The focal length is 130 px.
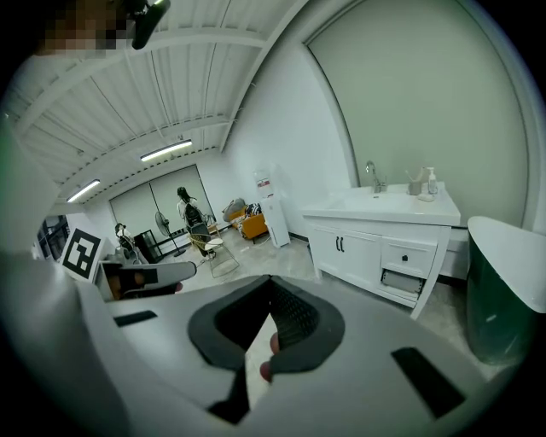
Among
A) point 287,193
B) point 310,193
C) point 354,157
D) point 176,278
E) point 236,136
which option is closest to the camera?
point 176,278

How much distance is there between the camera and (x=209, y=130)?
2723mm

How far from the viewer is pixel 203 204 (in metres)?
4.024

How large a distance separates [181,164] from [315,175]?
4.212 meters

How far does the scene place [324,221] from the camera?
0.920 metres

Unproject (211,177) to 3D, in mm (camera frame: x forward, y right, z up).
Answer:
(3959, -2060, 1228)

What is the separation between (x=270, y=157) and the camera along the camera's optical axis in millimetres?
2009

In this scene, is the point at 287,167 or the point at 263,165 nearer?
the point at 287,167

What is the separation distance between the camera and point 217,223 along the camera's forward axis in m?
4.036

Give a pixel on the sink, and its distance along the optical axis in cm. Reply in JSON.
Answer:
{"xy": [386, 202], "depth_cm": 75.4}

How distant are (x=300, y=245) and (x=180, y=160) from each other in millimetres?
4375

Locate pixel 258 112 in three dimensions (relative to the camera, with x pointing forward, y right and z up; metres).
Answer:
(1.740, -0.227, 1.626)

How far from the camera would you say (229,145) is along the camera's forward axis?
10.950ft

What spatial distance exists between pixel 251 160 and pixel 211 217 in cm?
259.8

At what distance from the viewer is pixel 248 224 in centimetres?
252.6

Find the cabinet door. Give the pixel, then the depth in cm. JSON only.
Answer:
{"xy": [345, 246], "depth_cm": 83.1}

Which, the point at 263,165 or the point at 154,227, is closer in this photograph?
the point at 263,165

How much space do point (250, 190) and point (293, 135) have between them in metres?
2.078

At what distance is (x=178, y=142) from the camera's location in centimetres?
213.8
